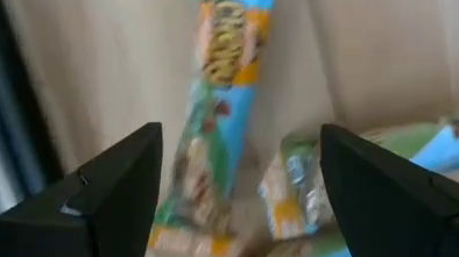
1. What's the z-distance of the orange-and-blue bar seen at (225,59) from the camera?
0.15 metres
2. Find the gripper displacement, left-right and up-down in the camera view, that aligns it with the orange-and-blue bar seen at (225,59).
left 0.00 metres / up 0.01 metres
